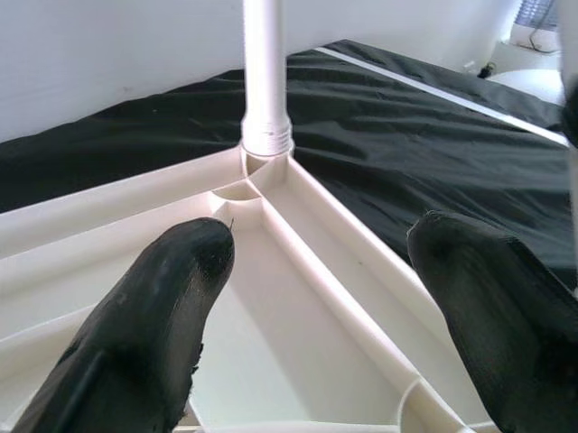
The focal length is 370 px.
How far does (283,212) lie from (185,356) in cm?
26.1

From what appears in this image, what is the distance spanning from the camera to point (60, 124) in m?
0.48

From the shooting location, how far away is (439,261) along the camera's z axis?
0.09m

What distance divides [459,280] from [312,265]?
0.673 ft

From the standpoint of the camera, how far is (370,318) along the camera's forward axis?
0.24m

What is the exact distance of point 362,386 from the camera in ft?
0.72

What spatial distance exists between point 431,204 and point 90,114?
0.46 metres

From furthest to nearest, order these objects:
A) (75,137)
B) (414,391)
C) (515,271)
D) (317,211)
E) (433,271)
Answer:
(75,137), (317,211), (414,391), (433,271), (515,271)

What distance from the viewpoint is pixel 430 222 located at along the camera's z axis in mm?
92

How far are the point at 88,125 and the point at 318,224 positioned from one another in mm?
348

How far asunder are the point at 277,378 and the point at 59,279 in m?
0.17

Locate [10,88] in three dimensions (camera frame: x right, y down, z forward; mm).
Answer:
(-337, -145, 429)

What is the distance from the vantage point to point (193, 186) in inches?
13.63

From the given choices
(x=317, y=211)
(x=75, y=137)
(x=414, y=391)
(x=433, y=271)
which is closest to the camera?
(x=433, y=271)

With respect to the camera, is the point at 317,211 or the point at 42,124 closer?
the point at 317,211

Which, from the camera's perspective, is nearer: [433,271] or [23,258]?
[433,271]

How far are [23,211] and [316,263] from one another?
24.5cm

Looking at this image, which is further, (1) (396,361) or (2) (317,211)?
(2) (317,211)

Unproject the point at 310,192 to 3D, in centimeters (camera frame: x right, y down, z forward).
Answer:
(1.2, -1.9, 33.7)

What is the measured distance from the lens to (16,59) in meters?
0.42

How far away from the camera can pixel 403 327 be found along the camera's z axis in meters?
0.24

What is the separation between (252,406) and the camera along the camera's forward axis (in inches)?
8.39

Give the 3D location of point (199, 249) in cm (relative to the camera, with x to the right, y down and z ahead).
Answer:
(-2.1, 0.8, 8.0)
